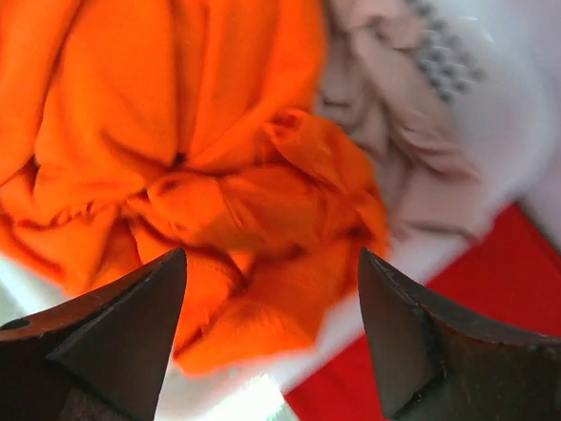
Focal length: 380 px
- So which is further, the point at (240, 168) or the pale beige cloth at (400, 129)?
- the pale beige cloth at (400, 129)
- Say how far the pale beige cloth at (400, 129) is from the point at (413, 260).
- 72 mm
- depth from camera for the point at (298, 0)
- 161 mm
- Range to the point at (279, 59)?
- 164 mm
